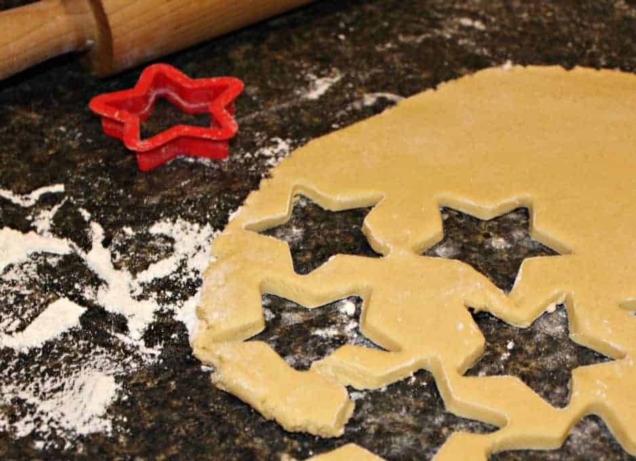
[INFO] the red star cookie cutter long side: 68 mm
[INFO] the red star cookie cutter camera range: 683 mm
